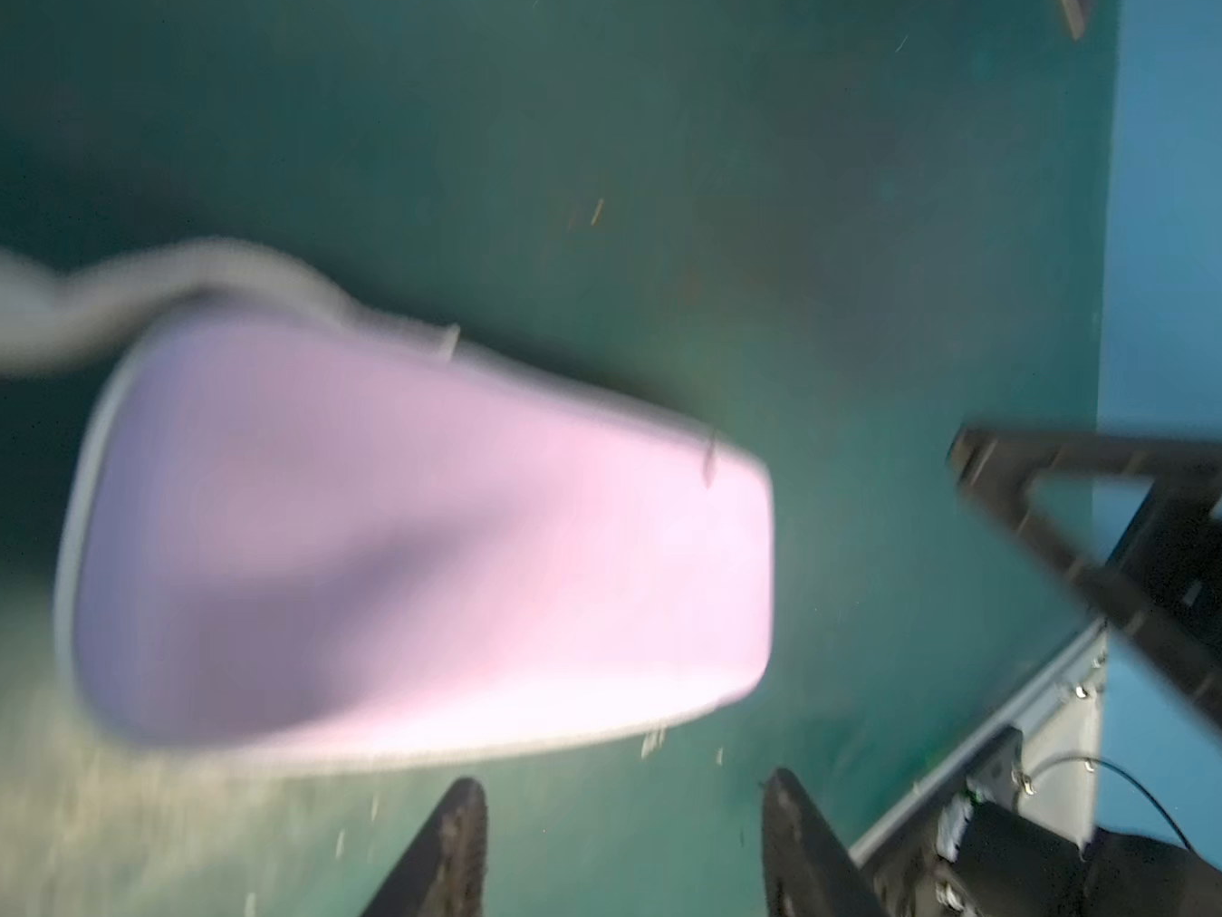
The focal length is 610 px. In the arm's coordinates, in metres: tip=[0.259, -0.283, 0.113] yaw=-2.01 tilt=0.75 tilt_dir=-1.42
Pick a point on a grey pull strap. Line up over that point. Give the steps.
Grey pull strap: at (11, 308)
Spot straight below the gripper: (483, 652)
Error right in the picture: about -0.077 m
Error up in the picture: about 0.071 m
Picture right, in the arm's axes = (cos(yaw), sin(yaw)) = (cos(-2.01), sin(-2.01)) = (-0.425, -0.905)
Picture up, in the arm's axes = (-sin(yaw), cos(yaw)) = (0.905, -0.425)
Move = error right * picture right + error up * picture up = -0.077 * (-0.425, -0.905) + 0.071 * (0.905, -0.425) = (0.097, 0.040) m
Goal = tip + move = (0.259, -0.283) + (0.097, 0.040) = (0.356, -0.243) m
Distance to move = sqrt(0.097^2 + 0.040^2) = 0.105 m
Lined up to begin with (within 0.02 m)? 0.105 >= 0.02, so no
